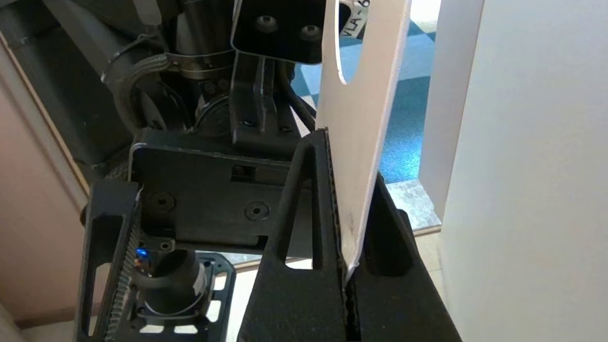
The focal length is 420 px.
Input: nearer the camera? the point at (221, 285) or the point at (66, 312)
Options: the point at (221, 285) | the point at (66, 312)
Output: the point at (221, 285)
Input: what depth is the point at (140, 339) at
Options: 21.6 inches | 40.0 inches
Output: 21.6 inches
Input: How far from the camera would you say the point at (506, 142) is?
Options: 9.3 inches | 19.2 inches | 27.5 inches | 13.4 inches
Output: 27.5 inches
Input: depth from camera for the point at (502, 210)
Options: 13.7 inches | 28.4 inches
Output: 28.4 inches
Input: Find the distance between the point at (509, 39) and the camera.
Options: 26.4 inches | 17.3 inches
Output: 26.4 inches
